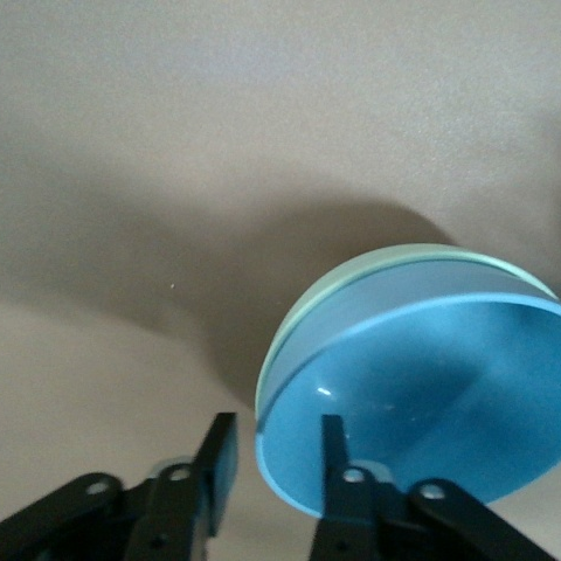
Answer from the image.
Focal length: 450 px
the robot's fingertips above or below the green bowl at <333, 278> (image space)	Below
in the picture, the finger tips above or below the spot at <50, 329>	Below
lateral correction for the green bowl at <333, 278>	Right
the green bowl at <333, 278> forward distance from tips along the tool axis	1.7 centimetres
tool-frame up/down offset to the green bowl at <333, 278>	Up by 6.4 centimetres
